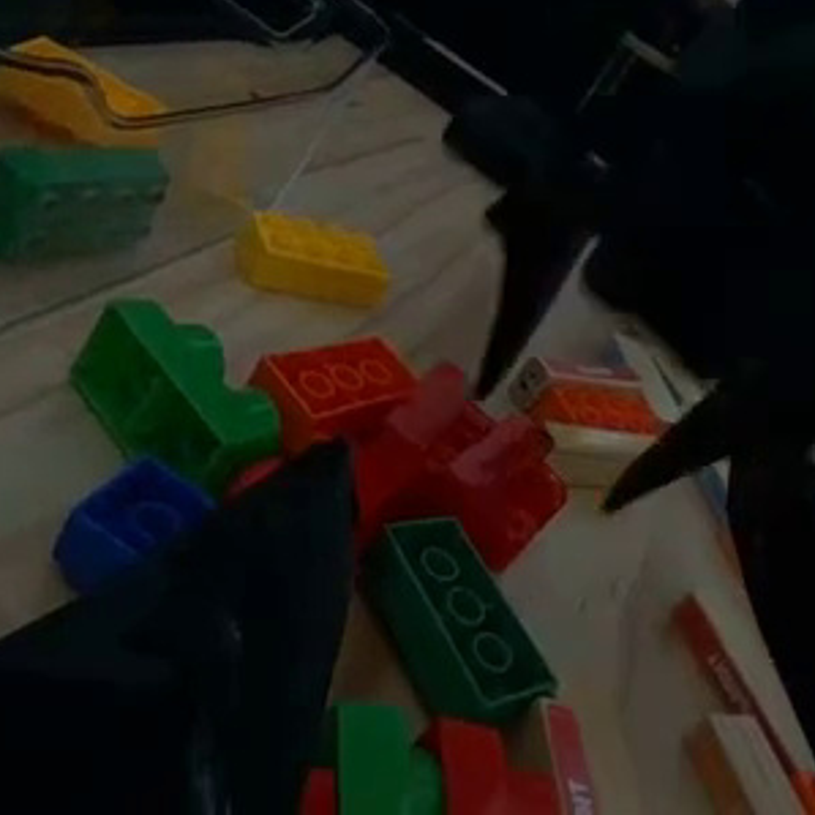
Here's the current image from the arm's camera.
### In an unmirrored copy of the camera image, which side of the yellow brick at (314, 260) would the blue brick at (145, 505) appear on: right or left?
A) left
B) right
A

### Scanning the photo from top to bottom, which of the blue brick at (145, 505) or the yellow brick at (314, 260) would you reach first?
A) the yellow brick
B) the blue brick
A

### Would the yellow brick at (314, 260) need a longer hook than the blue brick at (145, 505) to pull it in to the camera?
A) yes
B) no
A

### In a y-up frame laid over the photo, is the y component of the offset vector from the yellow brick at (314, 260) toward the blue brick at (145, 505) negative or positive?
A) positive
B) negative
B

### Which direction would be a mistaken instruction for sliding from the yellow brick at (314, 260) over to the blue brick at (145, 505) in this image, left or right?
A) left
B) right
B

